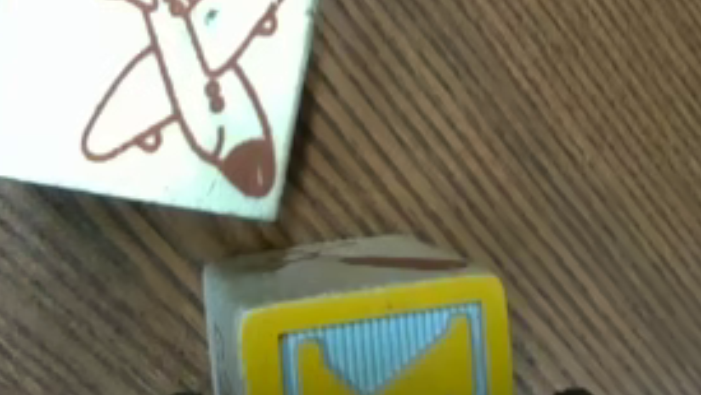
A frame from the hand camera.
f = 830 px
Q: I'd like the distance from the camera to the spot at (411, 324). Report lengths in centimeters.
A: 8.6 cm
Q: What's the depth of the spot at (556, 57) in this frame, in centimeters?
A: 12.5 cm
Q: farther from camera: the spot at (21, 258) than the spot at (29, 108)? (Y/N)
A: Y
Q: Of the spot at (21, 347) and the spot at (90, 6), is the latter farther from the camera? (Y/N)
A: N
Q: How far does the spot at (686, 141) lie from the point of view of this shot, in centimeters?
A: 13.3 cm
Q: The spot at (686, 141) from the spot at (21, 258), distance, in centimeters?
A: 10.1 cm
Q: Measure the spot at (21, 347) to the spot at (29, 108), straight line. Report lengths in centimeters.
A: 4.3 cm
